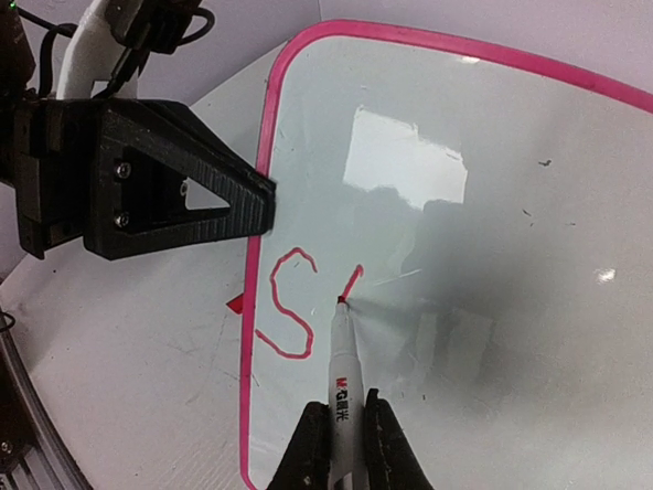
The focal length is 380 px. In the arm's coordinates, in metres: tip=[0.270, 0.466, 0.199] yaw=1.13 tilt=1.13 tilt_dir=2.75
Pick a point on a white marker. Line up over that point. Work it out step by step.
White marker: at (346, 401)
Going straight down, the gripper lands at: (376, 454)
Error right in the picture ≈ -0.002 m
Error up in the picture ≈ 0.004 m
Picture right, in the arm's axes = (cos(yaw), sin(yaw)) = (cos(1.13), sin(1.13)) = (0.427, 0.904)
Picture up, in the arm's axes = (-sin(yaw), cos(yaw)) = (-0.904, 0.427)
Move = error right * picture right + error up * picture up = -0.002 * (0.427, 0.904) + 0.004 * (-0.904, 0.427) = (-0.004, 0.000) m
Goal = tip + move = (0.270, 0.466) + (-0.004, 0.000) = (0.266, 0.466) m
Length of the move = sqrt((-0.004)^2 + 0.000^2) = 0.004 m
Lined up already (within 0.02 m)? 0.004 < 0.02, so yes
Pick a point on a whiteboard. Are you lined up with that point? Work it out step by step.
Whiteboard: at (513, 194)
Going straight down, the gripper lands at: (376, 454)
Error right in the picture ≈ 0.055 m
Error up in the picture ≈ 0.061 m
Picture right, in the arm's axes = (cos(yaw), sin(yaw)) = (cos(1.13), sin(1.13)) = (0.427, 0.904)
Picture up, in the arm's axes = (-sin(yaw), cos(yaw)) = (-0.904, 0.427)
Move = error right * picture right + error up * picture up = 0.055 * (0.427, 0.904) + 0.061 * (-0.904, 0.427) = (-0.032, 0.076) m
Goal = tip + move = (0.270, 0.466) + (-0.032, 0.076) = (0.238, 0.542) m
Length of the move = sqrt((-0.032)^2 + 0.076^2) = 0.082 m
Lined up (within 0.02 m)? 0.082 >= 0.02, so no
